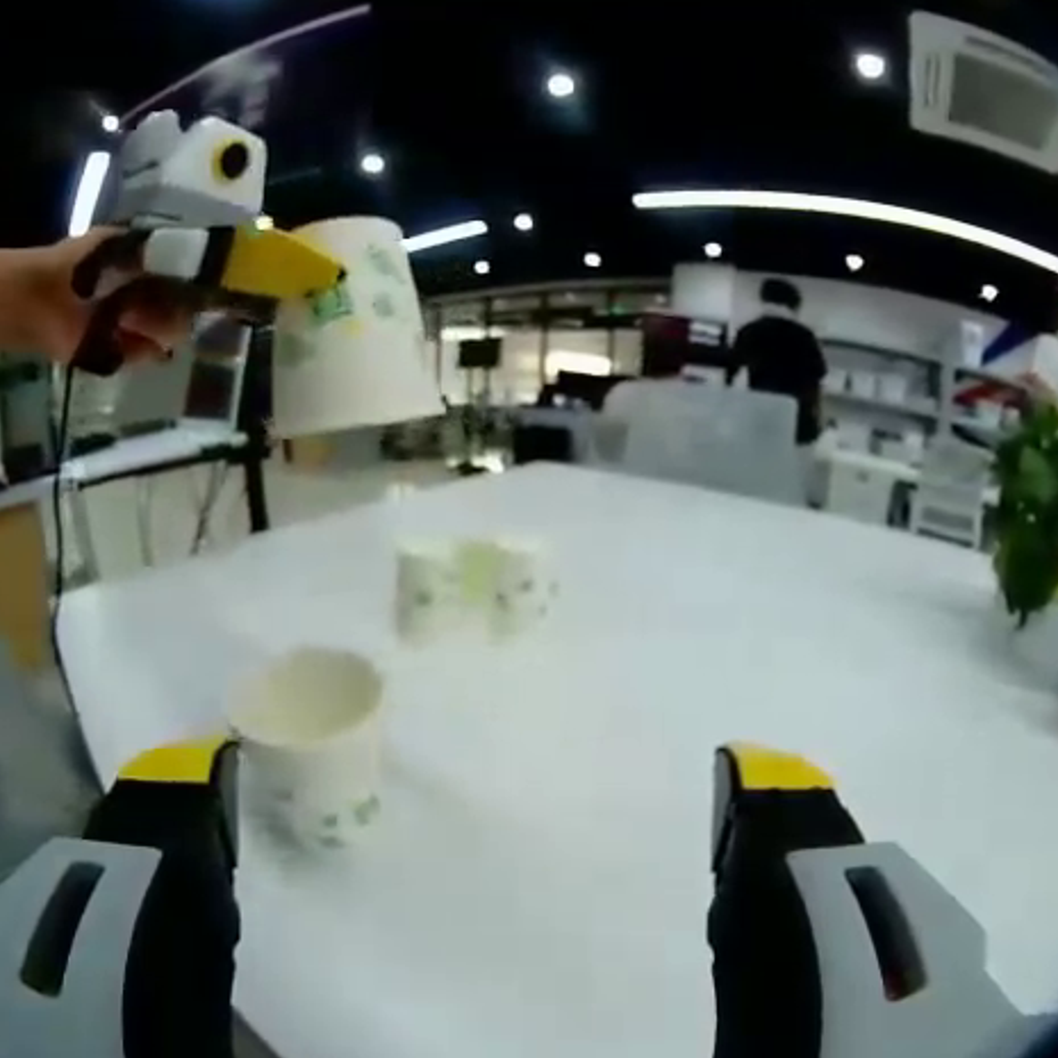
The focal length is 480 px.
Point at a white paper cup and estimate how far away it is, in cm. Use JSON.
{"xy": [428, 604], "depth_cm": 39.0}
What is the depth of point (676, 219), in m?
3.832
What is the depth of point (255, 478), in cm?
80.8
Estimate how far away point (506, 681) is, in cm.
35.8
